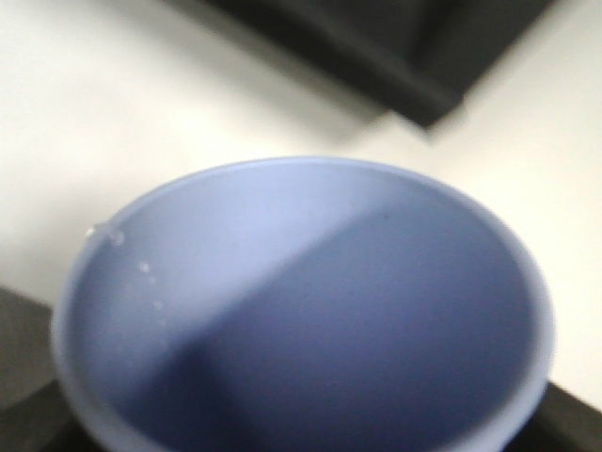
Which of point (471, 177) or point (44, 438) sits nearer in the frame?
point (44, 438)

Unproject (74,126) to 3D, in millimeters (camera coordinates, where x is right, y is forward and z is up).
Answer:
(-158, 319, 61)

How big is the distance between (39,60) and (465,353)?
1.017ft

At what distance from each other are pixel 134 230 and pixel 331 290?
0.06 meters

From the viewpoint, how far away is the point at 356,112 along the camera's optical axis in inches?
12.56

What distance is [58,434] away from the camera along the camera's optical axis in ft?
0.21

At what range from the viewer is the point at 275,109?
0.32 metres

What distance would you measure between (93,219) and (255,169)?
0.902ft

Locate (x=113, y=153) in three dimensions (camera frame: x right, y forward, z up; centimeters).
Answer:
(-13.6, 33.0, 4.5)

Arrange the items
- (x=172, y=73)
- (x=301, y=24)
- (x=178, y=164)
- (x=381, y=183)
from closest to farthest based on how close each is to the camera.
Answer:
(x=381, y=183) < (x=301, y=24) < (x=172, y=73) < (x=178, y=164)

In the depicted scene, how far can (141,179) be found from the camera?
34.2 cm

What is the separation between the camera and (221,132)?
327 mm

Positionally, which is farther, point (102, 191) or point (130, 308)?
point (102, 191)

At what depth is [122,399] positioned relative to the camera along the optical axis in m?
0.09

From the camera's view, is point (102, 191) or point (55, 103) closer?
point (55, 103)

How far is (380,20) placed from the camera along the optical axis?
24.1 centimetres

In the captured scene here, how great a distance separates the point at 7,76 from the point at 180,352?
0.897ft

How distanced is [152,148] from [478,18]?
0.738 feet

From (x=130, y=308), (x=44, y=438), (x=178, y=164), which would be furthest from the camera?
(x=178, y=164)

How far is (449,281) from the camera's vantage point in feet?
0.38

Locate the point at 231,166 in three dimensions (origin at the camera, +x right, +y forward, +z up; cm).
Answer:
(-2.0, 12.8, 1.4)

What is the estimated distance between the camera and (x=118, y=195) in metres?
0.35

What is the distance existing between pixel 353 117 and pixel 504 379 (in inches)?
10.20
